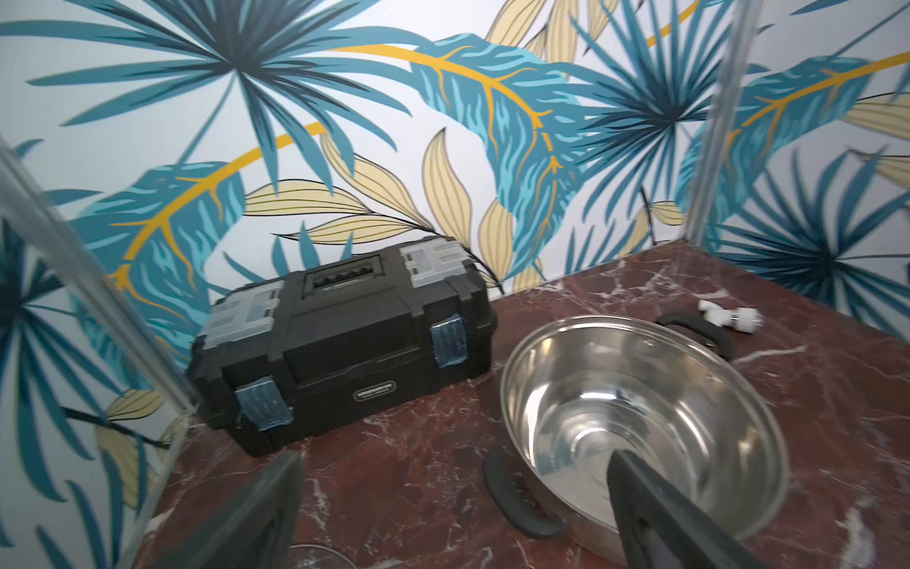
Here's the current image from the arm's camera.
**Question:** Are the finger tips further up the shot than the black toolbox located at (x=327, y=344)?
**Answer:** No.

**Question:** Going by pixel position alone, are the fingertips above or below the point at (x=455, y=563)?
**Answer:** In the picture, the fingertips are above the point at (x=455, y=563).

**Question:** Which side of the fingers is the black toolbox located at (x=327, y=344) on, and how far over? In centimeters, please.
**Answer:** Roughly 16.5 cm left for the black toolbox.

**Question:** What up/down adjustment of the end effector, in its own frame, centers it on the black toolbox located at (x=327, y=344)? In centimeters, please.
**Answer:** Shift 16.6 cm down.

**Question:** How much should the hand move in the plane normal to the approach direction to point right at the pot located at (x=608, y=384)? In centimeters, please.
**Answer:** You'd move 22.1 cm right and 23.9 cm down.

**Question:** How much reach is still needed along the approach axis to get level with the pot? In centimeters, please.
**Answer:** Approximately 28.3 cm.

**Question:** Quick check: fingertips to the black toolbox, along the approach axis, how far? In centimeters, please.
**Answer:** 27.2 cm along the approach axis.

